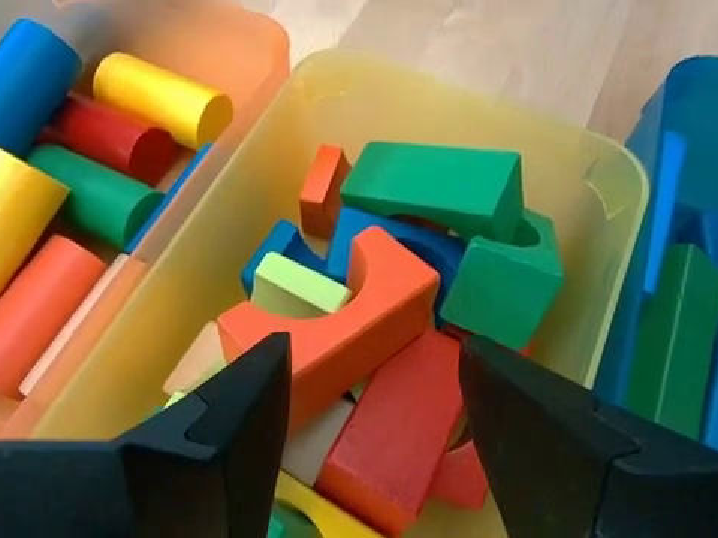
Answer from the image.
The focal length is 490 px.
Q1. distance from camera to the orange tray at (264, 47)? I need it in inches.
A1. 7.5 in

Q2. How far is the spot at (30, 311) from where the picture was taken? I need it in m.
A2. 0.166 m

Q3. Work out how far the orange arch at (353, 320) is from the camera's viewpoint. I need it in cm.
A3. 13.4 cm

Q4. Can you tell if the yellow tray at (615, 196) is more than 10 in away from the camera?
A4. no

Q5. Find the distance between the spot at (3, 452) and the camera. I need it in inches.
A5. 1.3 in

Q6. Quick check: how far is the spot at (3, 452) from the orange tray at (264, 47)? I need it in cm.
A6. 18.7 cm

